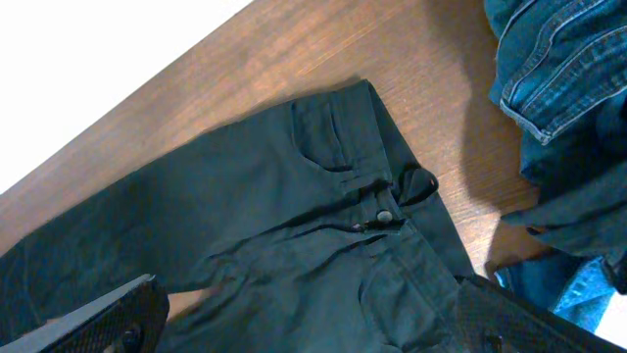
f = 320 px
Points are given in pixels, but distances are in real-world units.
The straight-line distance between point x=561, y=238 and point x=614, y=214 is 2 inches.
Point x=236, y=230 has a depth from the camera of 17 inches.
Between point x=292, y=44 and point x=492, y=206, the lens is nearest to point x=492, y=206.
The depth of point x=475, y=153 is 15 inches.
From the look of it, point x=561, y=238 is 11 inches from the camera.
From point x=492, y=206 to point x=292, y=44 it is 13 inches.
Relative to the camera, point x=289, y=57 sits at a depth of 18 inches.
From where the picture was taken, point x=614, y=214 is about 10 inches away.
